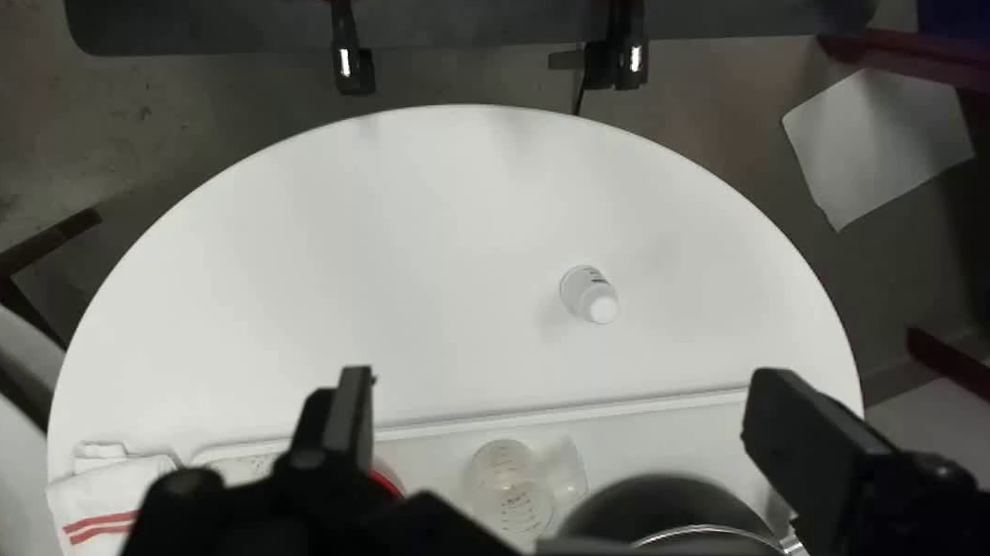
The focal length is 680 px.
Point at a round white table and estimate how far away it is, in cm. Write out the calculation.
Pixel: (390, 258)
Edge pixels: (59, 378), (828, 298)
Apparent size = sqrt((828 - 59)**2 + (378 - 298)**2) = 773 px
True size ~ 78.7 cm
Depth = focal length * true size / apparent size = 680 * 78.7 / 773 = 69.2 cm
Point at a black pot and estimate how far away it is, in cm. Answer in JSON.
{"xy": [660, 509], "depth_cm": 70.5}
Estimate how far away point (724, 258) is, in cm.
66.8
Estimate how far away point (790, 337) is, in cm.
69.8
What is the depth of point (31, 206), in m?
1.433
